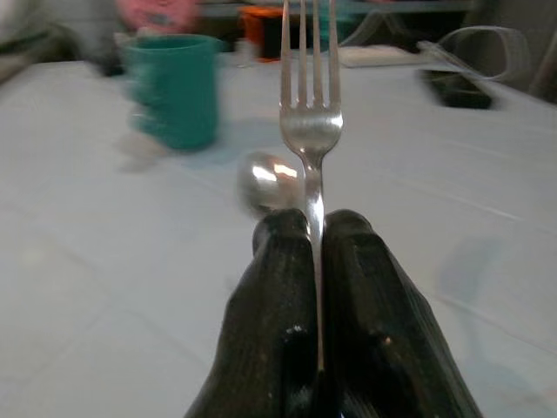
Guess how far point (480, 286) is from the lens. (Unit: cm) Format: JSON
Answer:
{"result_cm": 20.5}
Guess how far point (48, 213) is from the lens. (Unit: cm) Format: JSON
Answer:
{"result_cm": 26.5}
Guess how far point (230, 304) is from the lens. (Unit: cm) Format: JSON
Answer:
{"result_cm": 6.6}
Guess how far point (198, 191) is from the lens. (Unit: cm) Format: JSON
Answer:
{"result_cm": 28.7}
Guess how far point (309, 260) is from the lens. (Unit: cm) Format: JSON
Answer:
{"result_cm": 7.1}
